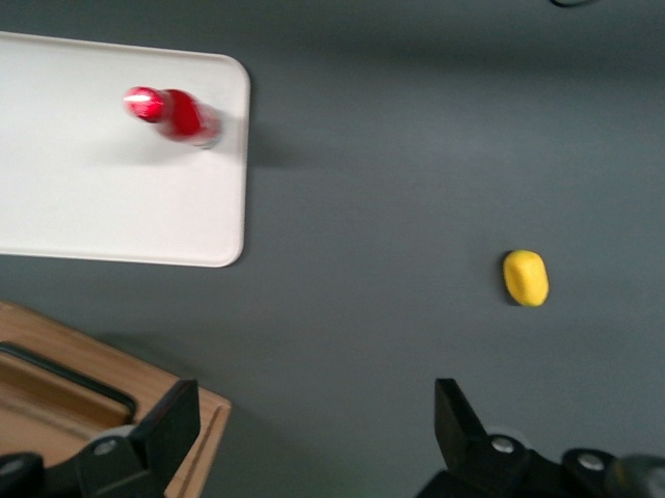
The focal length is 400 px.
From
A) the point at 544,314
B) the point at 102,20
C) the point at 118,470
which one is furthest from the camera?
the point at 544,314

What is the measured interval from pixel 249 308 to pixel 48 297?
0.271m

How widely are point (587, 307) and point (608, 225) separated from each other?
0.410ft

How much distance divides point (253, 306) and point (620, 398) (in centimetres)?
59.4

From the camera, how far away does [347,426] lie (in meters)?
0.603

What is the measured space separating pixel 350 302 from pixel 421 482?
324 millimetres

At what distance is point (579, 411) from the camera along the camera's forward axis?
628mm

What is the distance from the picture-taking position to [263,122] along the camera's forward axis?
51.5 cm

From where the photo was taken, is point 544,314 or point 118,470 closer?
point 118,470

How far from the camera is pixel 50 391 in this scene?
42.8 centimetres

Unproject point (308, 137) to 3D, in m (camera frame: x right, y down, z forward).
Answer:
(-0.038, -0.146, 0.522)

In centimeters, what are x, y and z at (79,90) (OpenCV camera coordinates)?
(-32.0, -19.7, 49.2)

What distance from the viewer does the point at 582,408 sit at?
2.058 feet

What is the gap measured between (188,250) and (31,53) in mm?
299

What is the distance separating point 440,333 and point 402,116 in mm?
311

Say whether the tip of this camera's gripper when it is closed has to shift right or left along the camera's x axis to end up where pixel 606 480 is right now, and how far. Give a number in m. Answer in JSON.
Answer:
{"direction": "right", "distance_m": 0.066}

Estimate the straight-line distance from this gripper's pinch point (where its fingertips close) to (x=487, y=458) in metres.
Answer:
0.078

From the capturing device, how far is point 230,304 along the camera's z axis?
555mm

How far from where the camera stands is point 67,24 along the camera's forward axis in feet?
1.567

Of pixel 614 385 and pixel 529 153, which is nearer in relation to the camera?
pixel 529 153

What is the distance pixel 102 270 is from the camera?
0.534 metres

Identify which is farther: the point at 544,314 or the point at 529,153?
the point at 544,314

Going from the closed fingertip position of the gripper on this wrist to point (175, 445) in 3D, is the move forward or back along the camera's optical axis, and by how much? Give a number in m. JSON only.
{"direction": "back", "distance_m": 0.032}

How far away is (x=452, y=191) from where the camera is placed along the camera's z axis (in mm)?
549

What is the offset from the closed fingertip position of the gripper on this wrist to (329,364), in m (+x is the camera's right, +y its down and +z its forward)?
(-0.001, 0.115, 0.427)

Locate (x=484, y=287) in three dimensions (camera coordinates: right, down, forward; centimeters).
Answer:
(21.3, 5.6, 57.8)

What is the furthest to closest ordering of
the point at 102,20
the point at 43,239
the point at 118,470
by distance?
the point at 43,239
the point at 102,20
the point at 118,470
